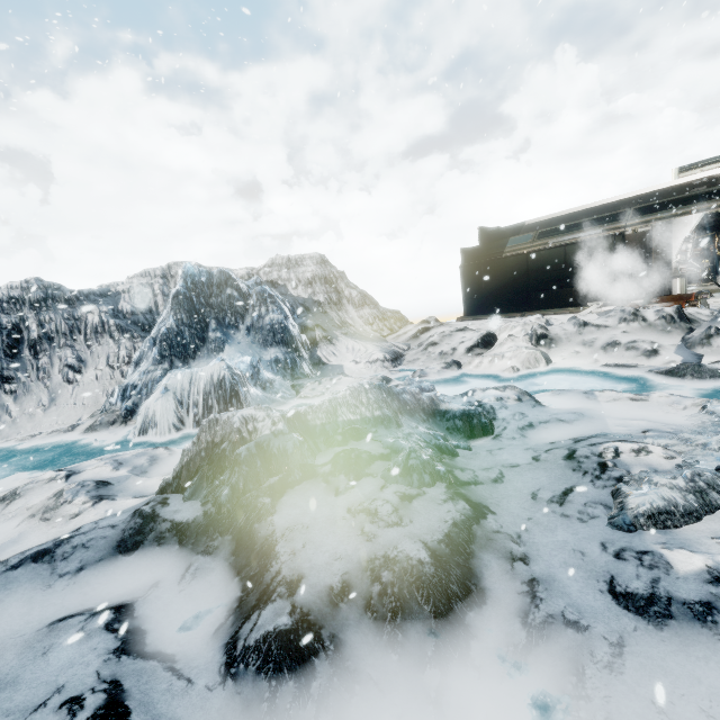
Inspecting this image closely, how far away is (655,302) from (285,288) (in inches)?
618

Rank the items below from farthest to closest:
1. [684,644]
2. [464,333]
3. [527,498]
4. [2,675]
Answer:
1. [464,333]
2. [527,498]
3. [2,675]
4. [684,644]

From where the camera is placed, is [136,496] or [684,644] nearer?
[684,644]

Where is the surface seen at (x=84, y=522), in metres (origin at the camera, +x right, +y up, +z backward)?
(-3.64, -2.15, -4.76)

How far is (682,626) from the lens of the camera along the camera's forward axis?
93.6 inches

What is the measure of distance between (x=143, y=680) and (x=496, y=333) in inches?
497

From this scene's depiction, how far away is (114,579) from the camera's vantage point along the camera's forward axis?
12.2ft

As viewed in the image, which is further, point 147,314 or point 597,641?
point 147,314

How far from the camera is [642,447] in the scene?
425 centimetres

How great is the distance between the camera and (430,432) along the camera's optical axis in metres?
5.57

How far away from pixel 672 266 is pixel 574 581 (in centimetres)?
1405

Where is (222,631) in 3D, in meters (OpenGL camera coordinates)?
(-1.09, -2.15, -2.85)

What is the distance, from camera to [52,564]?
154 inches

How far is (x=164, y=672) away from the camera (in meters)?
2.57

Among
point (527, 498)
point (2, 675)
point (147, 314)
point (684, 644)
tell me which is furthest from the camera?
point (147, 314)

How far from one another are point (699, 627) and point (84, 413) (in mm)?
14549

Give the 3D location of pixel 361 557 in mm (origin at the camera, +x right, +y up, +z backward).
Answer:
(15, -1733, -3160)

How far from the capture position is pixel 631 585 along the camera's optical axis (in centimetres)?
263

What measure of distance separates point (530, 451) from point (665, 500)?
173cm

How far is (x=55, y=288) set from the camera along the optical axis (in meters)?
14.7

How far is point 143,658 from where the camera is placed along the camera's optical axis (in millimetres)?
2691

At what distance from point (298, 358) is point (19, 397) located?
916 cm

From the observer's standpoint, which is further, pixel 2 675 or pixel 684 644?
pixel 2 675
